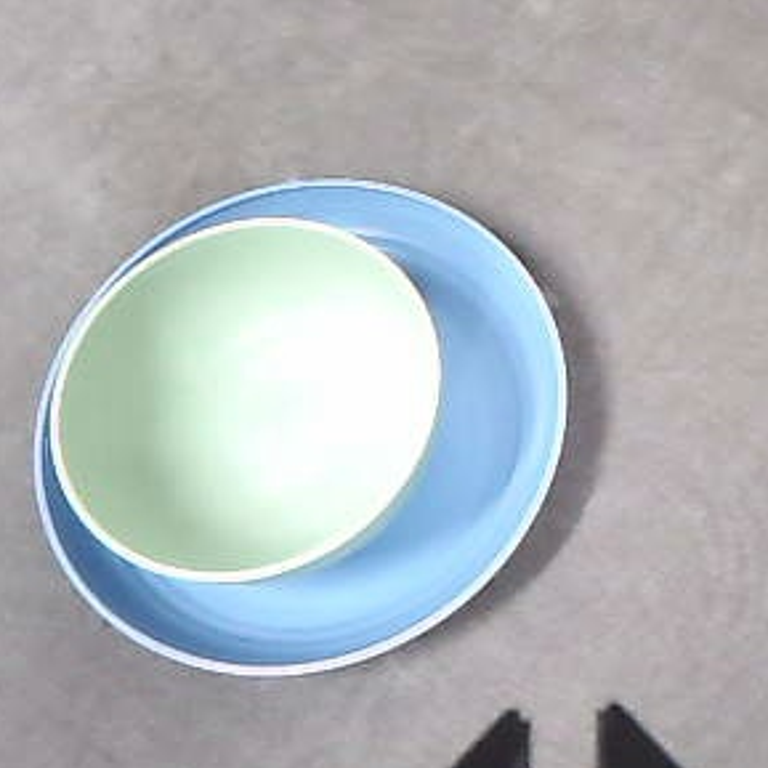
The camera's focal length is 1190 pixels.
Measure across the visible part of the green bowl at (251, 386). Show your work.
True size ~ 13.7 cm
Edge pixels: (65, 492), (426, 312)
Apparent size = sqrt((426 - 65)**2 + (492 - 312)**2) = 403 px
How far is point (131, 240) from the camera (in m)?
0.512
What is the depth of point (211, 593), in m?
0.444
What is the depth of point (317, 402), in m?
0.459
